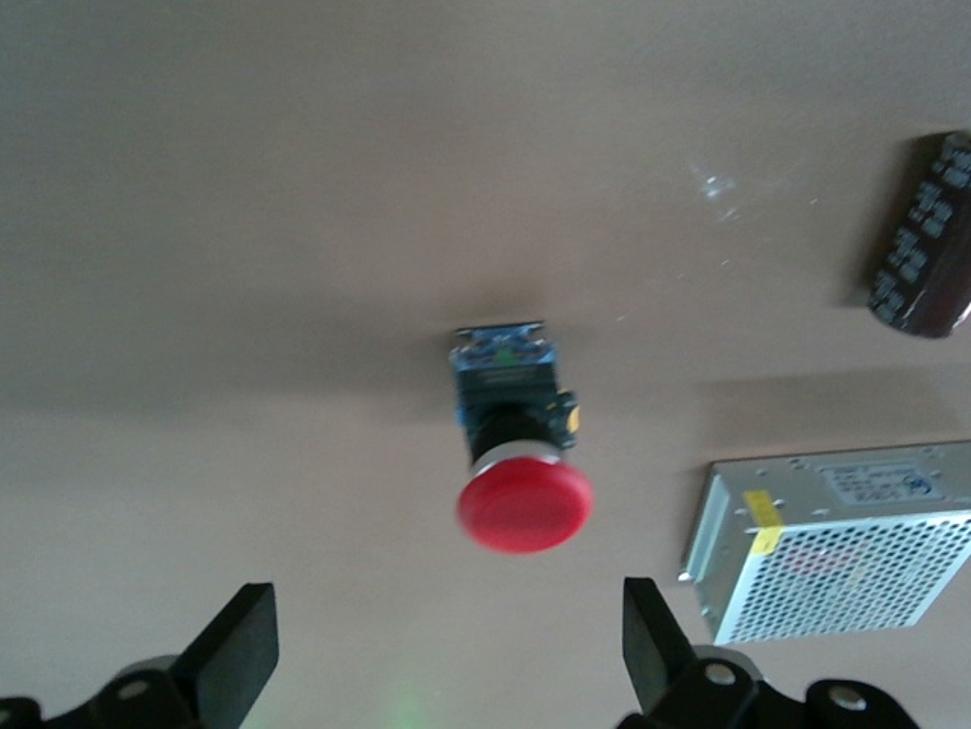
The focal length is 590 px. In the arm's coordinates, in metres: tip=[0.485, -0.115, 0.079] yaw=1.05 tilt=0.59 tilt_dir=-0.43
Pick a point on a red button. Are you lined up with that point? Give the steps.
Red button: at (524, 501)
Where the gripper would land: (448, 389)
Gap right in the picture ≈ 0.021 m
Gap up in the picture ≈ 0.020 m (measured parallel to the ground, though from here the point appears below the landing spot)
Picture right, in the arm's axes = (cos(yaw), sin(yaw)) = (cos(1.05), sin(1.05)) = (0.498, 0.867)
Picture up, in the arm's axes = (-sin(yaw), cos(yaw)) = (-0.867, 0.498)
Move = gap right × picture right + gap up × picture up = 0.021 × (0.498, 0.867) + 0.020 × (-0.867, 0.498) = (-0.007, 0.028) m
New position = tip + move = (0.485, -0.115) + (-0.007, 0.028) = (0.478, -0.087) m
Length of the move = √((-0.007)² + 0.028²) = 0.029 m
Lined up (within 0.02 m)? 0.029 ≥ 0.02, so no
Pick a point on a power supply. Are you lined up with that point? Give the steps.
Power supply: at (836, 539)
Where the gripper would land: (448, 389)
Gap right in the picture ≈ 0.161 m
Gap up in the picture ≈ -0.064 m
Picture right, in the arm's axes = (cos(yaw), sin(yaw)) = (cos(1.05), sin(1.05)) = (0.498, 0.867)
Picture up, in the arm's axes = (-sin(yaw), cos(yaw)) = (-0.867, 0.498)
Move = gap right × picture right + gap up × picture up = 0.161 × (0.498, 0.867) + (-0.064) × (-0.867, 0.498) = (0.136, 0.108) m
New position = tip + move = (0.485, -0.115) + (0.136, 0.108) = (0.621, -0.007) m
Length of the move = √(0.136² + 0.108²) = 0.174 m
Lined up (within 0.02 m)? 0.174 ≥ 0.02, so no
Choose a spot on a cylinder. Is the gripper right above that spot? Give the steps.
Cylinder: at (926, 237)
Where the gripper would land: (448, 389)
Gap right in the picture ≈ 0.157 m
Gap up in the picture ≈ 0.064 m
Picture right, in the arm's axes = (cos(yaw), sin(yaw)) = (cos(1.05), sin(1.05)) = (0.498, 0.867)
Picture up, in the arm's axes = (-sin(yaw), cos(yaw)) = (-0.867, 0.498)
Move = gap right × picture right + gap up × picture up = 0.157 × (0.498, 0.867) + 0.064 × (-0.867, 0.498) = (0.023, 0.168) m
New position = tip + move = (0.485, -0.115) + (0.023, 0.168) = (0.508, 0.053) m
Length of the move = √(0.023² + 0.168²) = 0.170 m
Lined up (within 0.02 m)? 0.170 ≥ 0.02, so no
